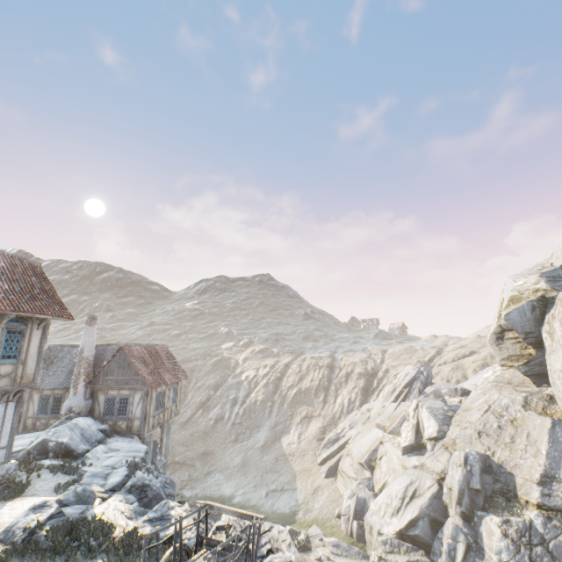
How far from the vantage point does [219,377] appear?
55.1m

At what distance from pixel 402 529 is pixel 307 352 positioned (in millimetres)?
48798

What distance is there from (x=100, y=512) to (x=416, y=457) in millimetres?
24566

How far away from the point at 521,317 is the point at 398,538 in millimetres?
18076

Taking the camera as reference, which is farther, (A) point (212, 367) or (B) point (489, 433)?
(A) point (212, 367)

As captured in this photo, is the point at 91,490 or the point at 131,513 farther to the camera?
the point at 91,490

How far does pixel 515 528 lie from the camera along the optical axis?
1550 centimetres

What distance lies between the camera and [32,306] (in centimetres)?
1225

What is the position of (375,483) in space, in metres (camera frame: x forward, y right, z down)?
(25.56, 8.59, 18.41)

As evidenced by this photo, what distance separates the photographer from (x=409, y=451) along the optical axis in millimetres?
25234

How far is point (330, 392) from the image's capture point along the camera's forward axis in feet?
156

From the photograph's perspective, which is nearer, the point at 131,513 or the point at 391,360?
the point at 131,513

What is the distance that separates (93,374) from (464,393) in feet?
107

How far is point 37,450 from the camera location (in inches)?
577

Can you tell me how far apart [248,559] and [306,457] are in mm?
32122

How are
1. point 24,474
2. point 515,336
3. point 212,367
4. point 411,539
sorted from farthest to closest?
point 212,367
point 515,336
point 411,539
point 24,474

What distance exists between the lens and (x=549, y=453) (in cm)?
1670

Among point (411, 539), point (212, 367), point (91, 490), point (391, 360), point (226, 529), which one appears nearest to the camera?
point (226, 529)

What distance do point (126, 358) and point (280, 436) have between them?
27.4 m

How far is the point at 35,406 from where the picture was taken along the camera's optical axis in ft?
65.7

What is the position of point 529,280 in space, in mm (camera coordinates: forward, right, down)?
(21953, 19380, -34)

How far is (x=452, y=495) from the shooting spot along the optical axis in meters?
18.8

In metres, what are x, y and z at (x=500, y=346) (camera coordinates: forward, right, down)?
(25.02, 19.58, 5.82)
